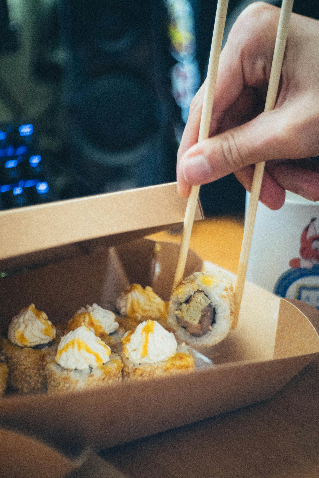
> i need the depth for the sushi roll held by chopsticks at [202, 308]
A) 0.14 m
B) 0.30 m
B) 0.30 m
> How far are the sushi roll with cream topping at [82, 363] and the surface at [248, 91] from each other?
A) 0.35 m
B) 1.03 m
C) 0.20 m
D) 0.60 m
C) 0.20 m
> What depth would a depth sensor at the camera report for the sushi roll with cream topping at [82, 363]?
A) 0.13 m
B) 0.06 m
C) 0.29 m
C) 0.29 m
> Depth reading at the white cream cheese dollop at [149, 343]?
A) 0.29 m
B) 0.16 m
A) 0.29 m
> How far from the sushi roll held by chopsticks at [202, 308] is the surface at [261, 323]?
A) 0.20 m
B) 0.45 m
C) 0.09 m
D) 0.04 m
D) 0.04 m
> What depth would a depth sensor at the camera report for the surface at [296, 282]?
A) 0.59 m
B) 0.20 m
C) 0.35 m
C) 0.35 m
